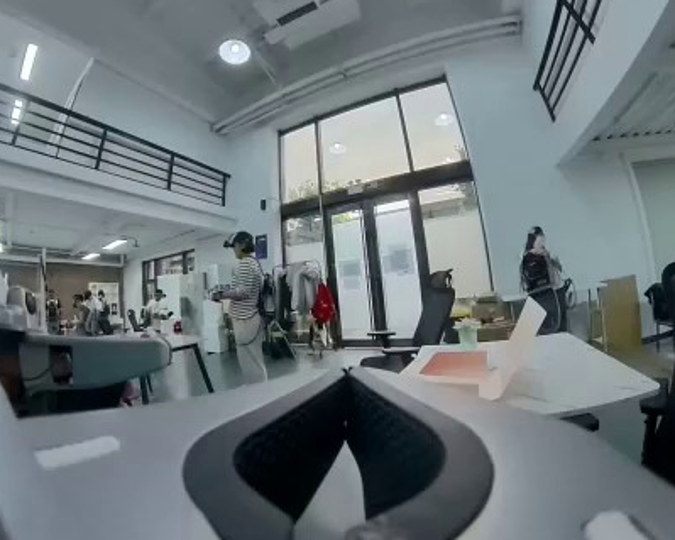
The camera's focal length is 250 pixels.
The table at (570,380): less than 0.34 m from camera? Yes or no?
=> no
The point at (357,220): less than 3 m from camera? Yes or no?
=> no
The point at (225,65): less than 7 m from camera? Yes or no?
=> yes
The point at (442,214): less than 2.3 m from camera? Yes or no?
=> no
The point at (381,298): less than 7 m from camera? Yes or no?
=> yes
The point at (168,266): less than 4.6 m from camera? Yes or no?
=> no
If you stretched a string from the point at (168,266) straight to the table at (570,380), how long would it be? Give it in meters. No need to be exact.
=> about 7.6 m
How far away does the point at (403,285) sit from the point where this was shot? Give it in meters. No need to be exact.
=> about 3.8 m
